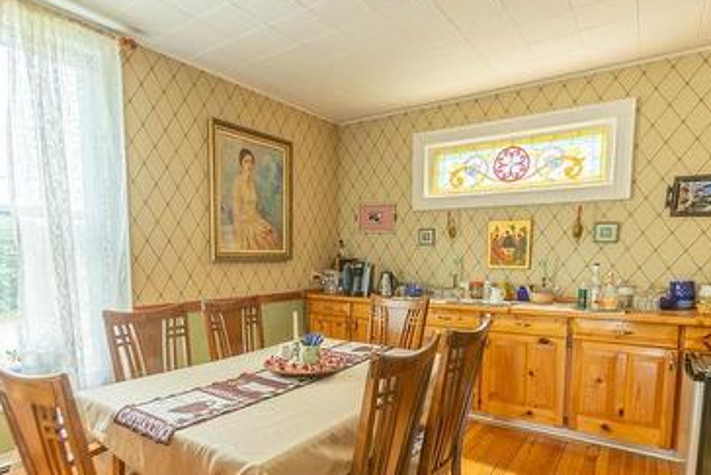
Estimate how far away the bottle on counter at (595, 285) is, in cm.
316.0
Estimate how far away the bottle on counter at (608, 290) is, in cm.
303.1
